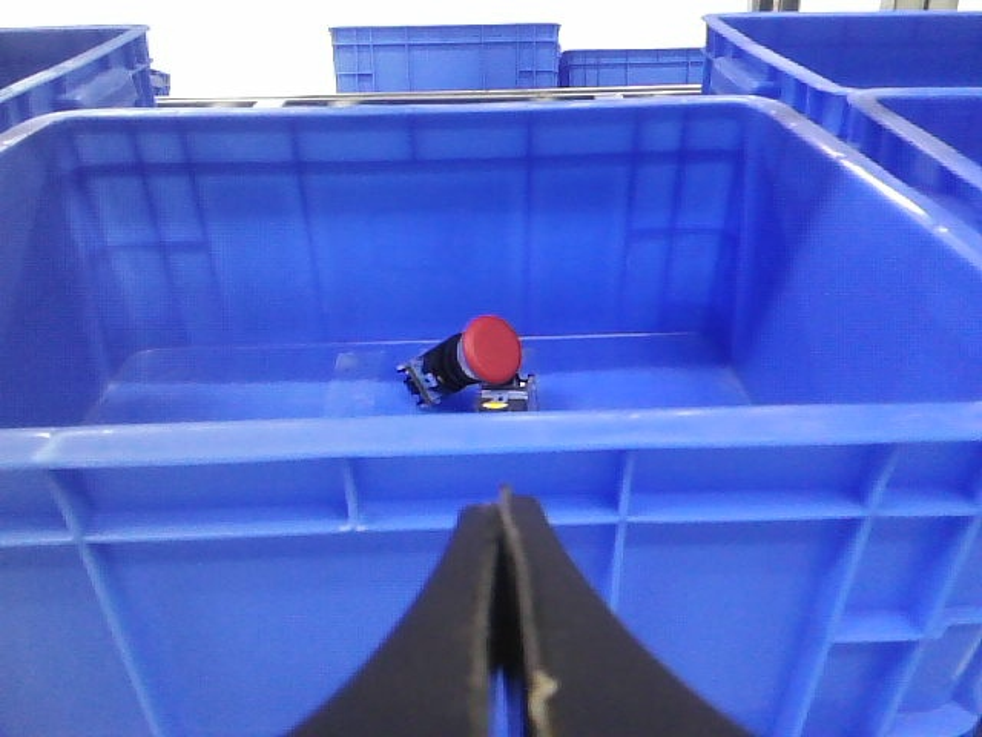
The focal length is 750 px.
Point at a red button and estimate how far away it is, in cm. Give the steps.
Pixel: (488, 341)
Edge pixels: (491, 315), (491, 383)
Apparent span = 383 - 315 = 68 px
Real span: about 3.7 cm
Distance from the camera = focal length * real span / apparent span = 750 * 3.7 / 68 = 40.8 cm
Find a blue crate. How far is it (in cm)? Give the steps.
Pixel: (376, 57)
Edge pixels: (335, 59), (558, 56)
Apparent span = sqrt((558 - 335)^2 + (59 - 56)^2) = 223 px
Real span: about 40.6 cm
Distance from the camera = focal length * real span / apparent span = 750 * 40.6 / 223 = 136.5 cm
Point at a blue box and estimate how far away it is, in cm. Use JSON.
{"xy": [72, 68], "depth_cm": 56.3}
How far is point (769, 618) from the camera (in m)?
0.22
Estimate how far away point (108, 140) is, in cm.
44.1
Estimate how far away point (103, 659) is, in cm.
21.7
